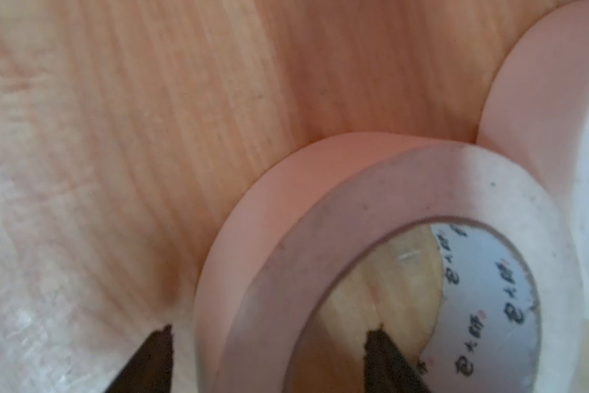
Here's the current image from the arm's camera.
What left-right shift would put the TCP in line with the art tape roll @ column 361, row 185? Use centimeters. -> Right by 2.2 centimeters.
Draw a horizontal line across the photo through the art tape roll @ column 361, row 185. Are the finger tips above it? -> No.
